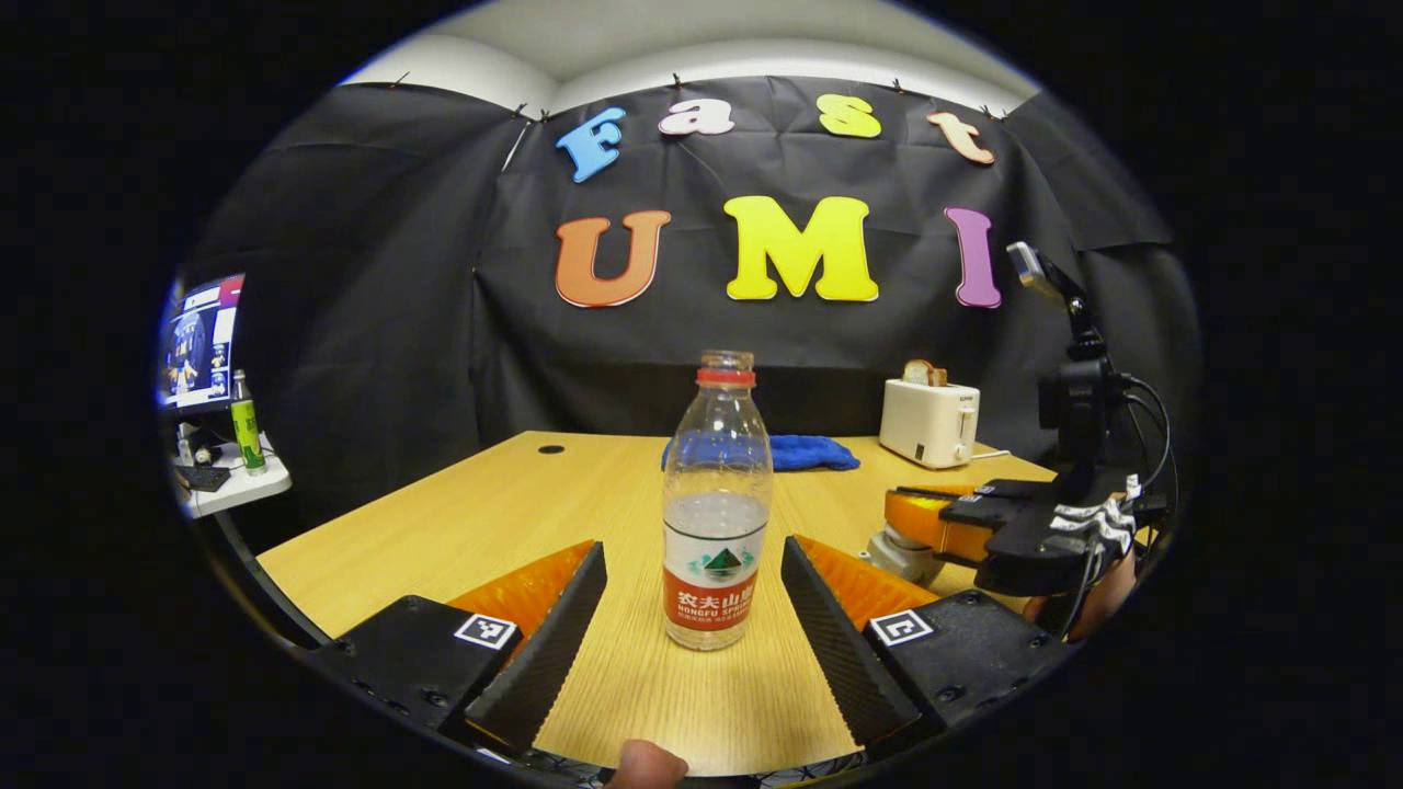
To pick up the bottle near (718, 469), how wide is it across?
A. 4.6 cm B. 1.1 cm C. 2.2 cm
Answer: A. 4.6 cm
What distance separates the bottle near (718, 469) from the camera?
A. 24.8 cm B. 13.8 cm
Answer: B. 13.8 cm
